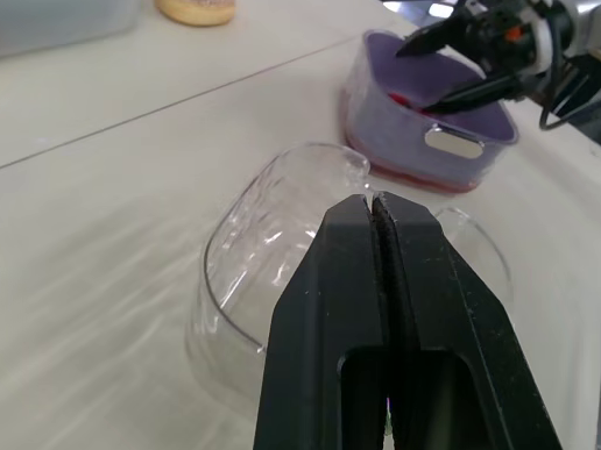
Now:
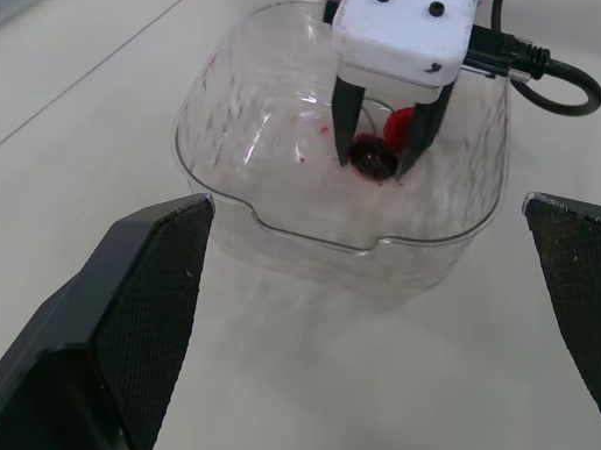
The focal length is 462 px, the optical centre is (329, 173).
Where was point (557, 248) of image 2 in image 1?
on the gripper
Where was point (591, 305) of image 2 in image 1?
on the gripper
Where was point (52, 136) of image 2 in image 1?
[40, 187]
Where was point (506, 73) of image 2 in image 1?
moved
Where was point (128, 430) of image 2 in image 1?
on the gripper
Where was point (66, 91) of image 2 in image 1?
[69, 143]
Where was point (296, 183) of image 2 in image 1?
hidden
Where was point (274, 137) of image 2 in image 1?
[269, 263]
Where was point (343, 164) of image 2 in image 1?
hidden
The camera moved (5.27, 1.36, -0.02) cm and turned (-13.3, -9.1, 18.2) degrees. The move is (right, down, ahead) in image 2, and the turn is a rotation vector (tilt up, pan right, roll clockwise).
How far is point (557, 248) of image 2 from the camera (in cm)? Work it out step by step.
In image 1: it moves with the camera, so can't triangulate
Depth by eye ~ 8.9 cm
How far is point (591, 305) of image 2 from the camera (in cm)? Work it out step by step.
In image 1: it moves with the camera, so can't triangulate
Depth by eye ~ 7.8 cm
